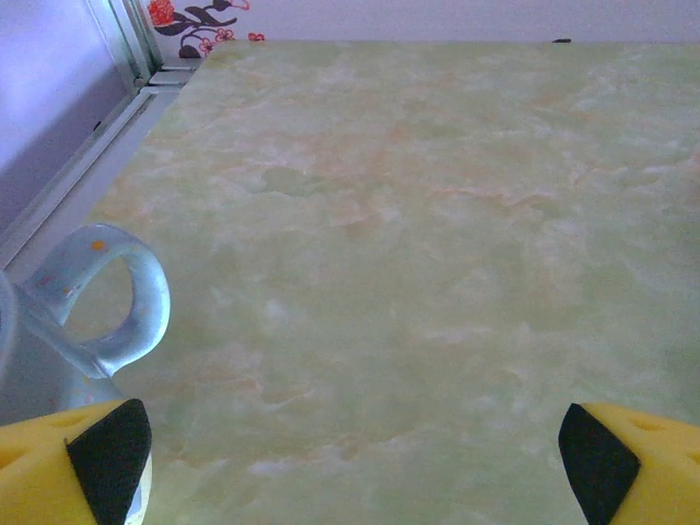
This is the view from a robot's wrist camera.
So how far away from us is the spot at (x=375, y=229) in this picture?
Options: 34.9 cm | 23.9 cm
=> 23.9 cm
For this image, determine the depth of the spot at (x=572, y=464).
Options: 8.9 cm | 29.1 cm | 16.1 cm | 4.9 cm
=> 8.9 cm
Depth of the spot at (x=224, y=294) minus depth of the spot at (x=481, y=493)?
Options: 6.4 cm | 13.1 cm
=> 6.4 cm
